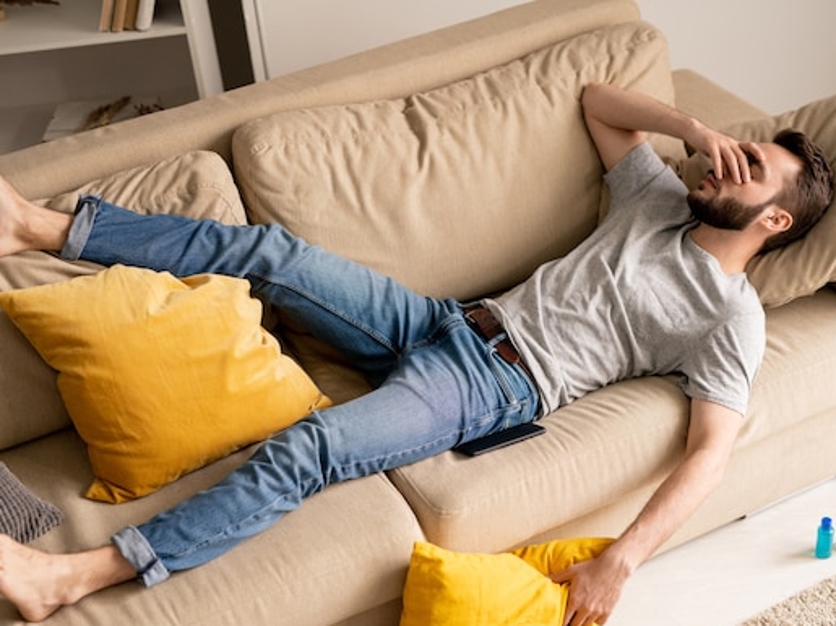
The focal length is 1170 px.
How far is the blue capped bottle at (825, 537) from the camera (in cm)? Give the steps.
Edge pixels: (828, 516), (822, 559)
Real span ≈ 8.8 cm
Apparent span = √((828 − 822)² + (559 − 516)²) = 43 px
Depth = focal length × real span ÷ apparent span = 1170 × 8.8 ÷ 43 = 239.4 cm
